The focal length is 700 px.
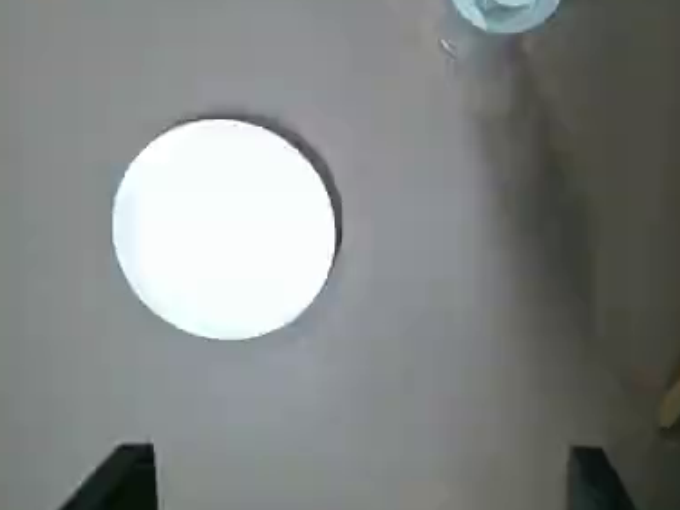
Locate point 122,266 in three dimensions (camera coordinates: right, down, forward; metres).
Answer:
(-0.188, 0.010, 0.628)

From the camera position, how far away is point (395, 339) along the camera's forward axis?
24.40 inches

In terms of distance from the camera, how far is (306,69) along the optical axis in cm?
57.7

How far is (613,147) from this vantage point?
22.24 inches

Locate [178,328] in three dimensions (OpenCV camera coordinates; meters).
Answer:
(-0.141, 0.064, 0.636)

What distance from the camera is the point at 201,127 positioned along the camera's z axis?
0.588 meters

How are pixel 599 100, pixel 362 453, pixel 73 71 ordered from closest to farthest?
pixel 599 100 < pixel 73 71 < pixel 362 453

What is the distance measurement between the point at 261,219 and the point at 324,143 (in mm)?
84

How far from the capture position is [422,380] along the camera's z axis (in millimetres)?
625

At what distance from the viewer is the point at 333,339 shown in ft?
2.051

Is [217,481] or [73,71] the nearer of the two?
[73,71]

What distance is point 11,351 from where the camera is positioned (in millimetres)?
654

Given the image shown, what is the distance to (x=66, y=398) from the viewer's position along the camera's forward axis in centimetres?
65.9

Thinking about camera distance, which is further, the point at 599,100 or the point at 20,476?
the point at 20,476

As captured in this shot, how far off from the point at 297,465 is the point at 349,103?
0.329 metres

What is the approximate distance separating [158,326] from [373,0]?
0.336 m

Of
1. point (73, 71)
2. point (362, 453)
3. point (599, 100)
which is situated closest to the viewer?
point (599, 100)

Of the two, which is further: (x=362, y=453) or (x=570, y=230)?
(x=362, y=453)

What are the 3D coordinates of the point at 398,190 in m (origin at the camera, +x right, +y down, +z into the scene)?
(0.050, -0.055, 0.591)

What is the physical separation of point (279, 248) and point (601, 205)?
27.6 cm

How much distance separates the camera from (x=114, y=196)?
0.616m

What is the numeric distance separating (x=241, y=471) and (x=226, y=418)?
0.171ft

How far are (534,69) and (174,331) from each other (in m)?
0.383
